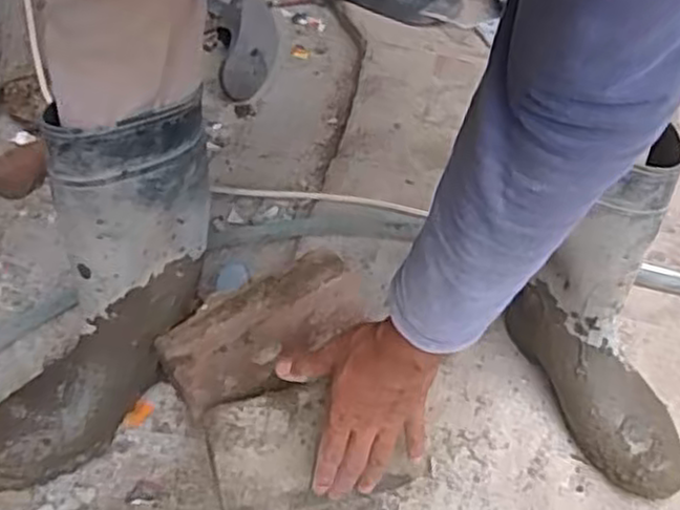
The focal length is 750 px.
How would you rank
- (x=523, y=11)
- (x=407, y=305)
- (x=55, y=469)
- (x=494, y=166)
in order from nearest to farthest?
(x=523, y=11) → (x=494, y=166) → (x=407, y=305) → (x=55, y=469)

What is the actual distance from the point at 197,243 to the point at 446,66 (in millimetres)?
644

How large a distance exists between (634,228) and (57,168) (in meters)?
0.47

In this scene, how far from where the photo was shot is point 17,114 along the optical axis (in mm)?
1051

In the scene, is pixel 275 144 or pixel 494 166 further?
pixel 275 144

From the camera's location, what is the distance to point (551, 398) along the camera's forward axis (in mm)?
814

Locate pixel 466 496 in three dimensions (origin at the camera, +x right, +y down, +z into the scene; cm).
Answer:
(12.4, 23.7, 73.5)

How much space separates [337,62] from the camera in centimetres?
128.4

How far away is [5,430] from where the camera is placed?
0.69 meters

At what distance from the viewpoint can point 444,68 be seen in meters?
1.21

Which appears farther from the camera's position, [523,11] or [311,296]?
[311,296]

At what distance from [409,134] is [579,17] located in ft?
2.67

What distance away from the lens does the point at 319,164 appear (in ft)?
3.61

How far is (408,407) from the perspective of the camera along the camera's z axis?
62.8cm

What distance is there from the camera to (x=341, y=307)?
0.77m

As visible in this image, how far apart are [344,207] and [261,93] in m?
0.31

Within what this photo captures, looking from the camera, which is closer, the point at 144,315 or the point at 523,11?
the point at 523,11

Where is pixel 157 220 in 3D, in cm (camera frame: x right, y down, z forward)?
(-16.0, -3.0, 66.3)

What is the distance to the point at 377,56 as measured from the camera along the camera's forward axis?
1.24 m

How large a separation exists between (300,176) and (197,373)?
0.45 metres

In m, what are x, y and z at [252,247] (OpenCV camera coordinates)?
(-0.111, -0.010, 0.955)

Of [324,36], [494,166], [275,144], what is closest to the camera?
[494,166]

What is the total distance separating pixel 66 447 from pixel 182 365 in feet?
0.43
